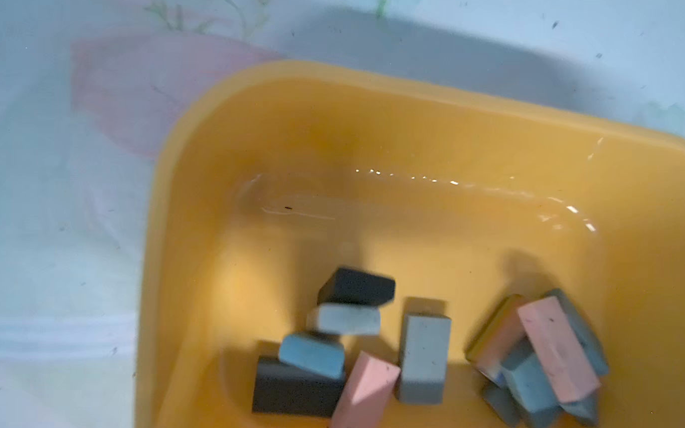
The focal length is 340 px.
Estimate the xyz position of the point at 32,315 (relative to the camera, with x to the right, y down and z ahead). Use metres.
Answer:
(-0.142, 0.044, 0.154)

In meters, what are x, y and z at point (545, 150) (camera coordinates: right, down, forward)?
(0.088, -0.025, 0.147)

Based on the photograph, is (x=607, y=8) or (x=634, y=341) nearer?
(x=634, y=341)

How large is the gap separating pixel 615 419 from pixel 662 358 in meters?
0.04

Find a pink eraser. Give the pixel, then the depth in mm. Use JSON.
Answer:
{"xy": [362, 403], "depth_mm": 154}

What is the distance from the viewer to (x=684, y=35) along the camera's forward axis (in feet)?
0.74

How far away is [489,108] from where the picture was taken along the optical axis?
12.6 centimetres

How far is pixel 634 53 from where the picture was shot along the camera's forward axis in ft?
0.71

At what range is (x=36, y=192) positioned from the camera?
16.0 cm

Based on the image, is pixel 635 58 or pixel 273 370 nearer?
pixel 273 370

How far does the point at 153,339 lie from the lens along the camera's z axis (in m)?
0.10

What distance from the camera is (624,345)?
0.18 m

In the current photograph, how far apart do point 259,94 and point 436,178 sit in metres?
0.10

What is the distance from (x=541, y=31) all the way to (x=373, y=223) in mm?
149

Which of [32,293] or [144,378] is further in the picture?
[32,293]

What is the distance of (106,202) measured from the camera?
6.44 inches

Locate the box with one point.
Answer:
(396, 86)

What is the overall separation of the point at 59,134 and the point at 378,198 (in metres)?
0.15

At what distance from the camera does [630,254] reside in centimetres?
18.3
